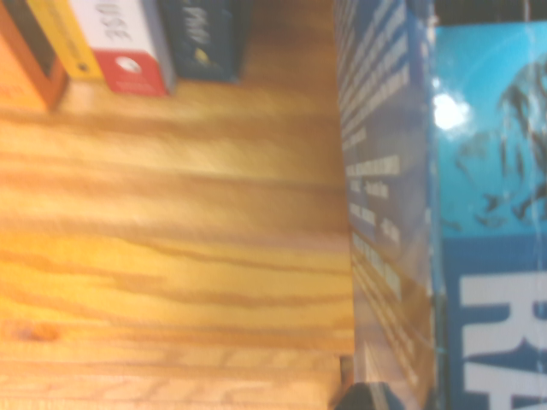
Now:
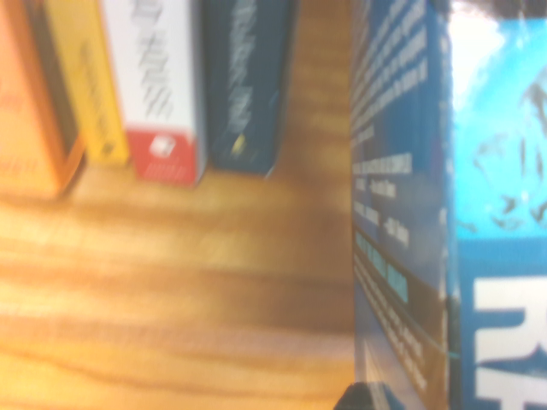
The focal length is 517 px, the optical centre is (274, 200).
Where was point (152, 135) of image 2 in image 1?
[115, 57]
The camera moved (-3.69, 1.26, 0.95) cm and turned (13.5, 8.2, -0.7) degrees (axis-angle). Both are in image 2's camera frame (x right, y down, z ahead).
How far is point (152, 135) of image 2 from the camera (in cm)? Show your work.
In image 1: (115, 57)
Lens distortion: small
Corrected for the turn = (115, 57) rotated by (-13.5, -8.2, 0.7) degrees = (38, 176)
Parallax in x = 38 - 152 = -114 px
Pixels from centre = 38 - 274 = -236 px
Depth = (focal length × move right - pixels from centre × move ahead) / parallax = (517 × (-3.69) - (-236) × 0.95) / (-114) = (-1907.73 - (-224.2)) / (-114) = -1683.53 / (-114) = 14.8 cm
